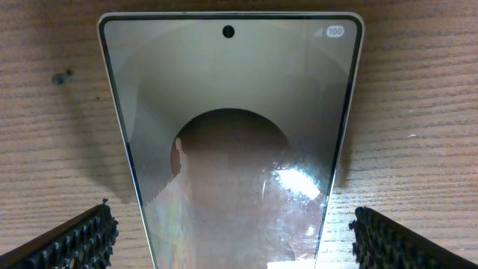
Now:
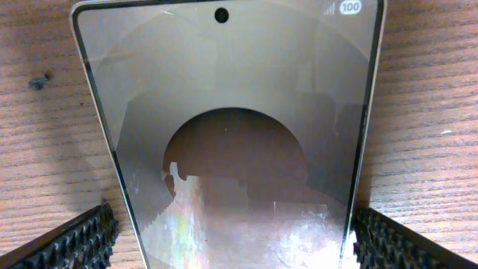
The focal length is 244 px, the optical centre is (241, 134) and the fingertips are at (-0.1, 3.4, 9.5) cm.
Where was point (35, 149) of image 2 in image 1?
[52, 136]
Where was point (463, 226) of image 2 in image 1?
[423, 215]
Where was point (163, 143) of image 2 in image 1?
[170, 137]
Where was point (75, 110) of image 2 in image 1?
[92, 104]
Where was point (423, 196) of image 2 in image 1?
[391, 189]
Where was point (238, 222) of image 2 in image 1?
[232, 206]
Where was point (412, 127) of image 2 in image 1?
[384, 130]
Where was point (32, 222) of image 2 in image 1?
[45, 201]
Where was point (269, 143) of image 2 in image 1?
[263, 140]
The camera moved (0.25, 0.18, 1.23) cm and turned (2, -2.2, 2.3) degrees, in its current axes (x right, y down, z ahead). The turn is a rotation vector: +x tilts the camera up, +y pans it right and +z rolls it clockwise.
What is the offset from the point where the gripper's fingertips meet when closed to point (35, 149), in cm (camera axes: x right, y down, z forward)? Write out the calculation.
Same point in image 1: (52, 136)
Lens distortion: small
Without the rotation = (52, 136) rotated by (-2, 2.2, -2.3) degrees = (67, 152)
Disparity in x = 67 - 35 = 32 px
Pixels from centre = 67 - 241 = -174 px
Depth = (focal length · move right - pixels from centre · move ahead) / disparity = (244 · 0.25 - (-174) · 1.23) / 32 = (61 - (-214.02)) / 32 = 275.02 / 32 = 8.6 cm
Right of the camera ≈ -7.4 cm
Down from the camera ≈ 0.5 cm
Offset = (right, down, depth) - fingertips = (-7.4, 0.5, 8.6) - (-0.1, 3.4, 9.5) = (-7.3, -2.9, -0.9) cm
Between the fingers? no
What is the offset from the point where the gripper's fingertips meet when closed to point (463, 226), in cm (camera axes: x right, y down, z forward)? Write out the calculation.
Same point in image 1: (423, 215)
Lens distortion: small
Without the rotation = (423, 215) rotated by (-2, 2.2, -2.3) degrees = (444, 219)
Disparity in x = 444 - 463 = -19 px
Pixels from centre = 444 - 241 = 203 px
Depth = (focal length · move right - pixels from centre · move ahead) / disparity = (244 · 0.25 - 203 · 1.23) / (-19) = (61 - 249.69) / (-19) = -188.69 / (-19) = 9.9 cm
Right of the camera ≈ 9.2 cm
Down from the camera ≈ 3.8 cm
Offset = (right, down, depth) - fingertips = (9.2, 3.8, 9.9) - (-0.1, 3.4, 9.5) = (9.3, 0.4, 0.4) cm
Between the fingers? no
